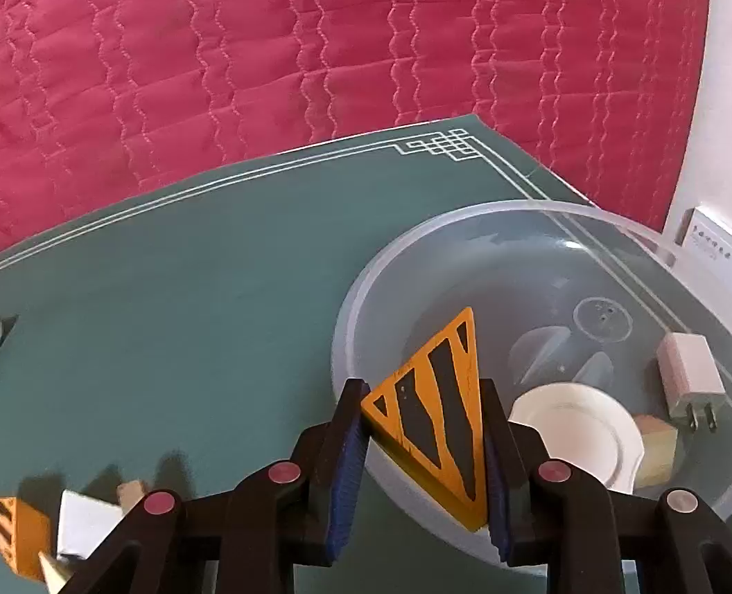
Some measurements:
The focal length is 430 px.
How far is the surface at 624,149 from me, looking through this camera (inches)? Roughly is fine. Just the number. 22
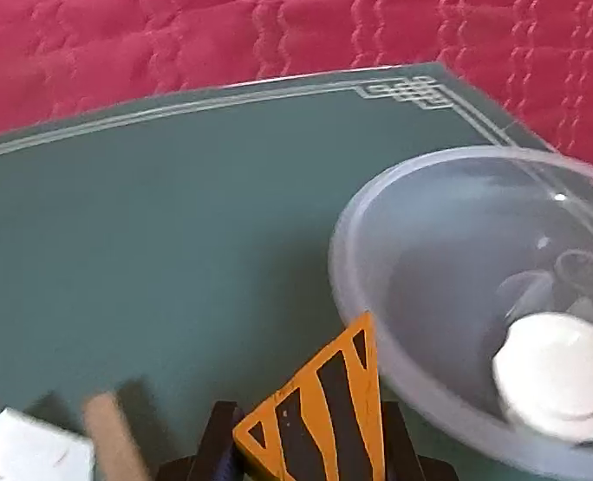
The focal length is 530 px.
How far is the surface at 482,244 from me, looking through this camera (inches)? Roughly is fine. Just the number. 11
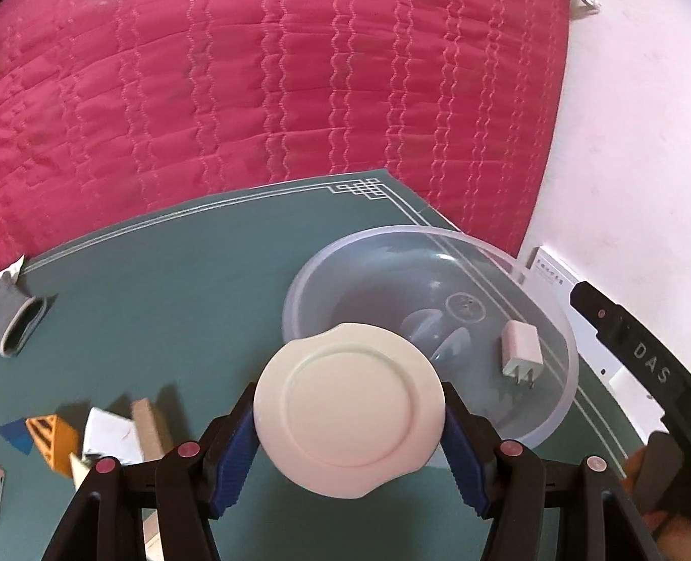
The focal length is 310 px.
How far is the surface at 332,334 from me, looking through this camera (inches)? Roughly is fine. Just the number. 4
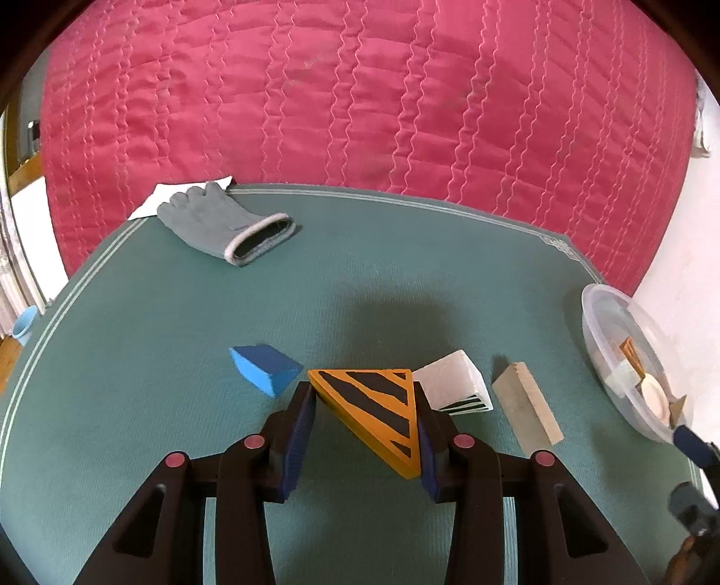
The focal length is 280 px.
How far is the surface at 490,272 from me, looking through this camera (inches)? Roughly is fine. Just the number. 11
